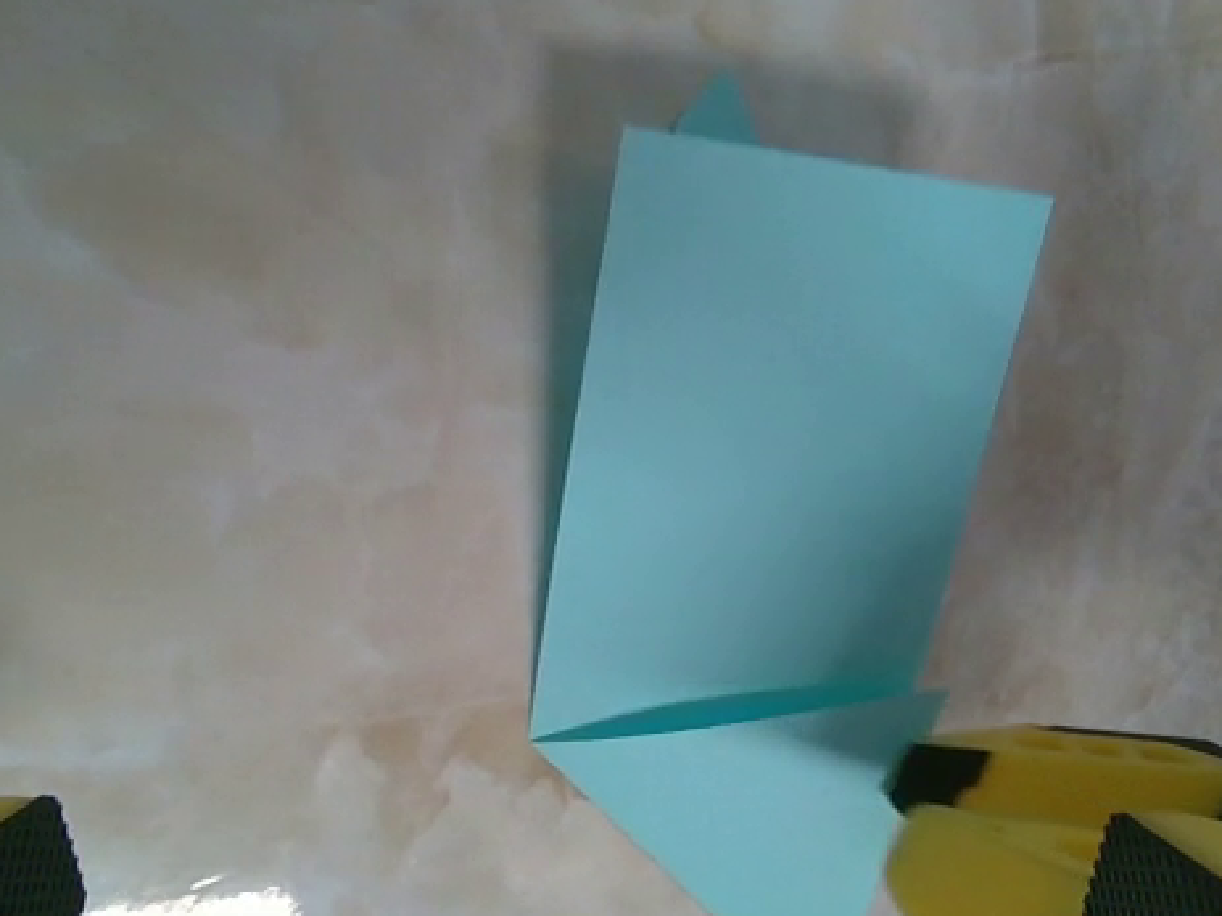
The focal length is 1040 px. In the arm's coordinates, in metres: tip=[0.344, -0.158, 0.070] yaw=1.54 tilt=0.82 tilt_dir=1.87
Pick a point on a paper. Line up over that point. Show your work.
Paper: at (806, 318)
Spot straight below the gripper: (269, 679)
Error right in the picture ≈ 0.088 m
Error up in the picture ≈ 0.043 m
Picture right, in the arm's axes = (cos(yaw), sin(yaw)) = (cos(1.54), sin(1.54)) = (0.031, 1.000)
Picture up, in the arm's axes = (-sin(yaw), cos(yaw)) = (-1.000, 0.031)
Move = error right · picture right + error up · picture up = 0.088 · (0.031, 1.000) + 0.043 · (-1.000, 0.031) = (-0.040, 0.089) m
New position = tip + move = (0.344, -0.158) + (-0.040, 0.089) = (0.304, -0.069) m
Distance to move = √((-0.040)² + 0.089²) = 0.098 m
Lined up to begin with (within 0.02 m)? 0.098 ≥ 0.02, so no
